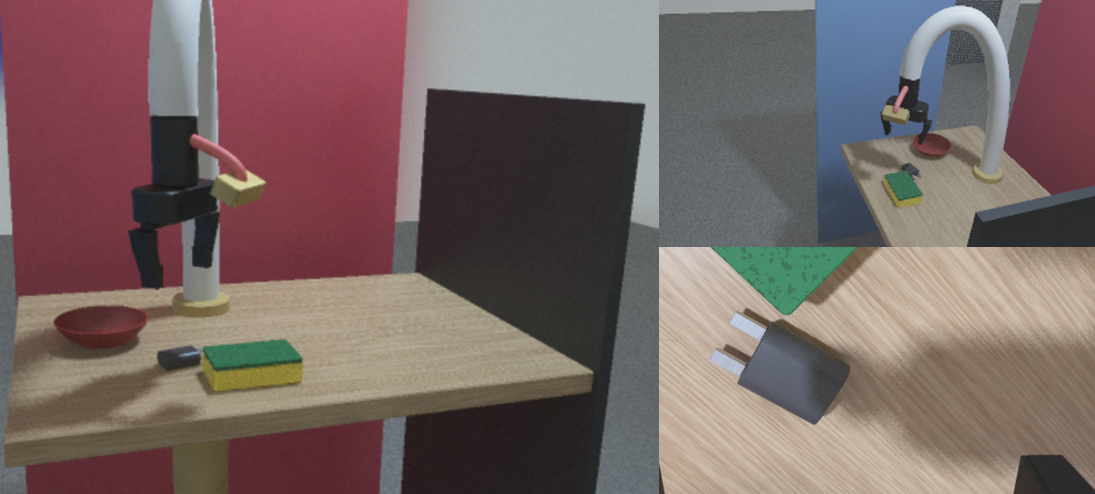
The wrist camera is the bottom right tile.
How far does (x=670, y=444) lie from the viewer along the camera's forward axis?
26.1 cm

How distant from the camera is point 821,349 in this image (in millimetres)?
234

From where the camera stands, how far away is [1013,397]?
25.9cm

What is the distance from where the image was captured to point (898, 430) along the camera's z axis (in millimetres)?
263

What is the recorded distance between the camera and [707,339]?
238 millimetres

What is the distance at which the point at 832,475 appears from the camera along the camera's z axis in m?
0.273

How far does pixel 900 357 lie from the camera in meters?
0.246

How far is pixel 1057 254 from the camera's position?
0.754ft
